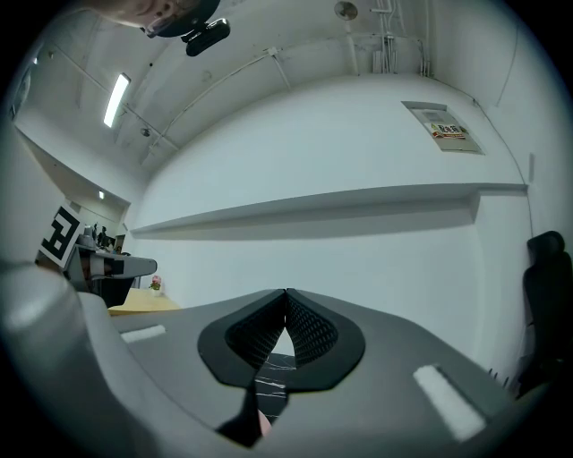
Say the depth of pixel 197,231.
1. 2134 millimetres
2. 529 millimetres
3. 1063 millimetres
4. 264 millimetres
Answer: 3
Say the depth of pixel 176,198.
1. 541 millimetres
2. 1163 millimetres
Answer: 2
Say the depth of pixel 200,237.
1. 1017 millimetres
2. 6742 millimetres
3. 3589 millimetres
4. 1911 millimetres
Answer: 1
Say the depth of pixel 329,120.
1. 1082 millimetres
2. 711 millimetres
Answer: 2
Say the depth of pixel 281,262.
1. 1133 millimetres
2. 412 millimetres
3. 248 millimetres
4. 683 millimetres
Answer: 4
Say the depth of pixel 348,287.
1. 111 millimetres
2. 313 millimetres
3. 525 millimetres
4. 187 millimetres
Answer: 3
